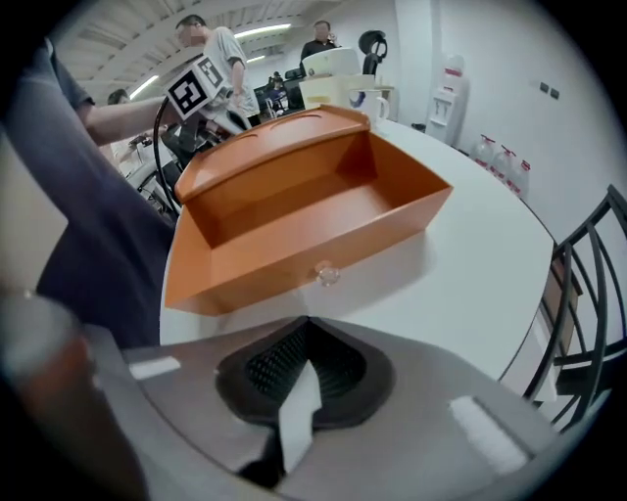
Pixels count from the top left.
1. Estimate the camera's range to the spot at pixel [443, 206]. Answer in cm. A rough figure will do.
It's about 14cm away.
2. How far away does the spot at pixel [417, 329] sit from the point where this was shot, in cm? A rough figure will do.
9cm from the camera.
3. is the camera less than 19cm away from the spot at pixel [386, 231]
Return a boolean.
True
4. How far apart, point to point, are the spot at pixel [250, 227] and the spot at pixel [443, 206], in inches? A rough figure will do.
That's roughly 9in.
